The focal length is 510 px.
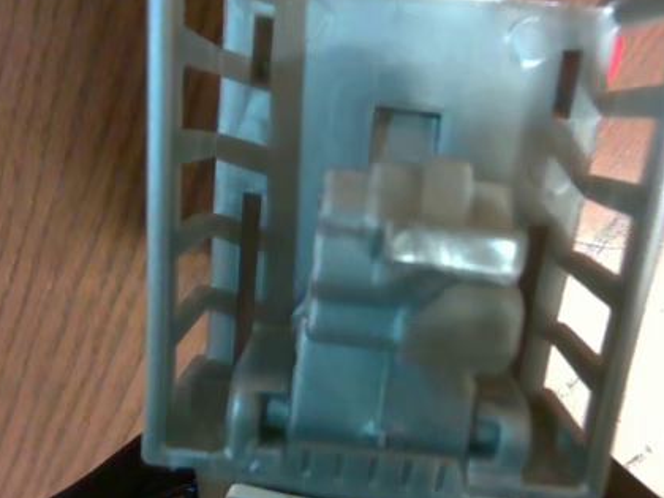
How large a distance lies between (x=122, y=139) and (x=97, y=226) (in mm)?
24

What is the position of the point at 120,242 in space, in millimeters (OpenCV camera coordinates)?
(-52, -2, 131)

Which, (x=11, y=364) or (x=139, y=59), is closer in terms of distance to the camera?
(x=139, y=59)

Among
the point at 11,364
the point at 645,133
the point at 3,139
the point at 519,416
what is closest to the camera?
the point at 519,416

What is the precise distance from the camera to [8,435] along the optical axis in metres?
0.158

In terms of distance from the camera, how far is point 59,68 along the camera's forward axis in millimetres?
118

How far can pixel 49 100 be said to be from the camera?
0.396ft

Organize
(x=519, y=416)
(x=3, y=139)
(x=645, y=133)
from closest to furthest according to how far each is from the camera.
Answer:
(x=519, y=416) → (x=645, y=133) → (x=3, y=139)

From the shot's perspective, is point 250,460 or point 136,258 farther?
point 136,258

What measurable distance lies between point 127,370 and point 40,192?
0.170ft

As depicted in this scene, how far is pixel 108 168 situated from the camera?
0.124 metres

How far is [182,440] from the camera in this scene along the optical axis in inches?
2.44

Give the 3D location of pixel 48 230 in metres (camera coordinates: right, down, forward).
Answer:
(-0.071, -0.005, 0.132)

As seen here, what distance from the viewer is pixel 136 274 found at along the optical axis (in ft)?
0.436

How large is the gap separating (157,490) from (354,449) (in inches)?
1.02

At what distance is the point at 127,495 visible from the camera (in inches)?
2.50

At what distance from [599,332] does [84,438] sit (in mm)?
145

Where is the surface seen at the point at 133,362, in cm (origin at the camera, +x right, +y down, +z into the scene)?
(-5.3, 3.1, 14.2)

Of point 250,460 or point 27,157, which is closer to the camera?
point 250,460

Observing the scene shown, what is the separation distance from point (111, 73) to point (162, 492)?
9.1cm

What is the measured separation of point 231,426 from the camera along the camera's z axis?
6.2cm

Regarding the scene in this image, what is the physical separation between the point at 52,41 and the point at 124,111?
0.021 m

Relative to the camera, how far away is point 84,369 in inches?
5.72
